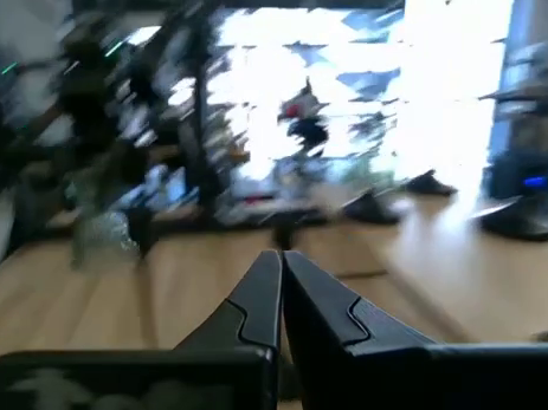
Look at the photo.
Operator: Estimate depth: the spot at (255, 53).
Robot: about 346.2 centimetres
Operator: How far off is the spot at (353, 20) from whoever took this picture?
Robot: about 357.5 centimetres
Operator: Check whether the spot at (115, 336) lies at a greater depth than the spot at (495, 91). Write 1 for yes and 0 for no.
Robot: 0
Operator: Depth reading at the spot at (249, 203)?
Robot: about 85.1 centimetres
Operator: Seen from the camera, which is farther off, the spot at (264, 337) or the spot at (381, 216)?
Robot: the spot at (381, 216)
Operator: Kindly provide the distance between the spot at (264, 337) and the spot at (381, 216).
Robot: about 34.7 centimetres
Operator: Straight-line distance, the spot at (495, 91) to the spot at (115, 336)?
Robot: about 427.8 centimetres
